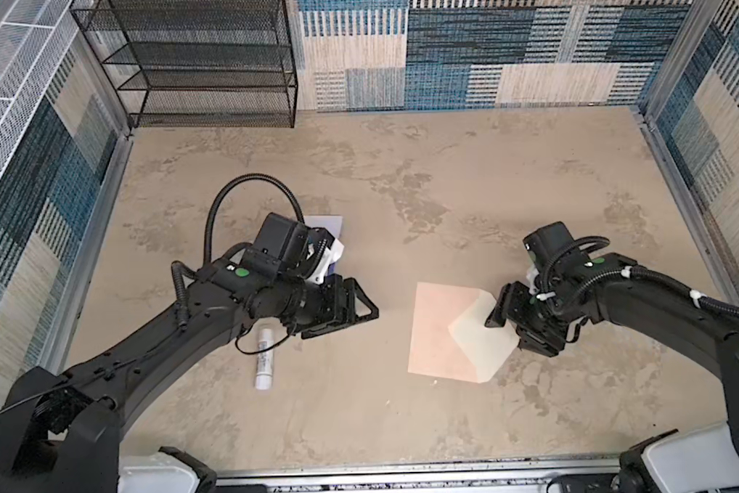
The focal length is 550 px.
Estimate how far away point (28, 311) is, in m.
0.92
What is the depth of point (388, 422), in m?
0.84
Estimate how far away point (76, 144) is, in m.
1.08
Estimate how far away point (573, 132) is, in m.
1.19
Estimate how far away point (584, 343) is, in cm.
90.0
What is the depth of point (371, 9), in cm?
106.9
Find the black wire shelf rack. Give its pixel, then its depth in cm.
(183, 43), 111.7 cm
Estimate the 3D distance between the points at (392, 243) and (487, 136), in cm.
34.2
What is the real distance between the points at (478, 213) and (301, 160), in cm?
38.2
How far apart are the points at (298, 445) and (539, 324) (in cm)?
39.2
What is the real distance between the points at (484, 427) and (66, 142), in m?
0.89
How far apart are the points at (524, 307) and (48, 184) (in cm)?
83.9
